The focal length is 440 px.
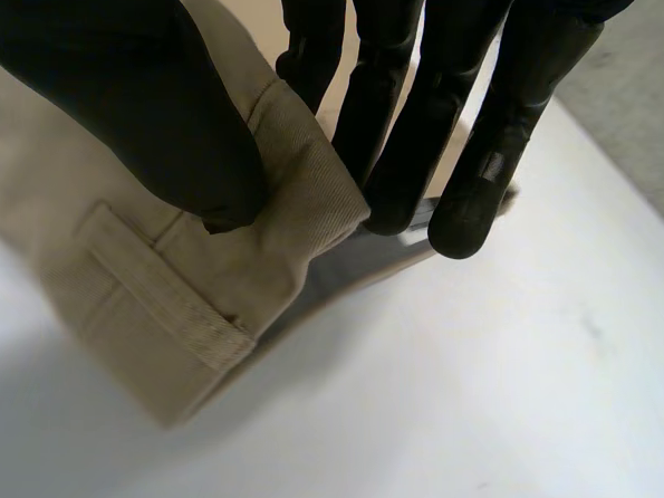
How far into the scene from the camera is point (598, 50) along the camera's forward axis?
1.941 feet

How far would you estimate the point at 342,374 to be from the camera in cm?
19.3

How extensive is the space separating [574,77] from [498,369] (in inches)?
21.21

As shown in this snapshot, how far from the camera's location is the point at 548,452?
0.238m

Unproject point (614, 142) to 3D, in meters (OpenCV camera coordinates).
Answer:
(0.394, -0.149, 0.616)

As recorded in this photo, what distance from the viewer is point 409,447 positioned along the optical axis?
19.3cm

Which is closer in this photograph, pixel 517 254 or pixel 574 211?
pixel 517 254

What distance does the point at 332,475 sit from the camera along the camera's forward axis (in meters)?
0.167

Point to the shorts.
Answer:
(191, 260)

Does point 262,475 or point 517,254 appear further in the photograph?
point 517,254

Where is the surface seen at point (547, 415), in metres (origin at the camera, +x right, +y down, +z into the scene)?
(0.123, 0.095, 0.253)

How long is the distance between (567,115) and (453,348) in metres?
0.531

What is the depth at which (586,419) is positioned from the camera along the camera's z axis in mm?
270

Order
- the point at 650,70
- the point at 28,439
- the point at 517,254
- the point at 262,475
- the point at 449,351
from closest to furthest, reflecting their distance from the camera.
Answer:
the point at 28,439
the point at 262,475
the point at 449,351
the point at 517,254
the point at 650,70

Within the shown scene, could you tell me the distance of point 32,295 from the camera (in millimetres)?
143

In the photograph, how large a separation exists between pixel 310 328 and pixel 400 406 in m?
0.055

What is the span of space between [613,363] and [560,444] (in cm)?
11.2

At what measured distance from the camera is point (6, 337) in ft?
0.436
